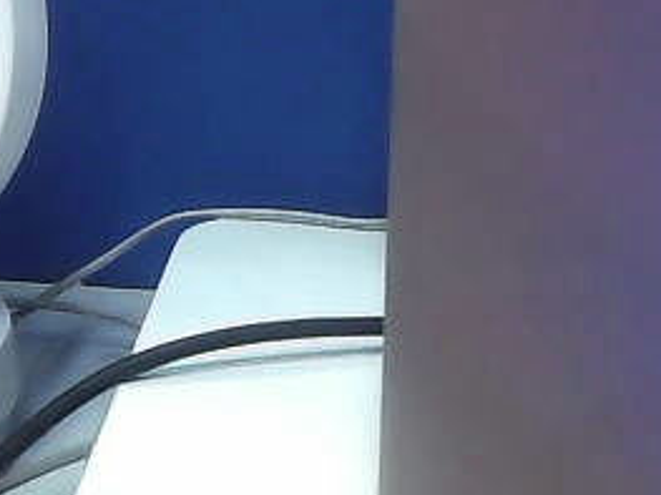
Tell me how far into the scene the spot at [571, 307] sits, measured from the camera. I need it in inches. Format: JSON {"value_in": 8.2}
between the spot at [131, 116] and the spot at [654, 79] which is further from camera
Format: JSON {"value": "spot at [131, 116]"}
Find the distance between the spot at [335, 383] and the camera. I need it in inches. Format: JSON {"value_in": 17.2}
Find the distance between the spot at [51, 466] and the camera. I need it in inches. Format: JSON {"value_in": 18.0}
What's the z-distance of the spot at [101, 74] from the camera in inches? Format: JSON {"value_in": 24.3}
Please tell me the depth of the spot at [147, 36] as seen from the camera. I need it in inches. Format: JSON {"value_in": 24.0}
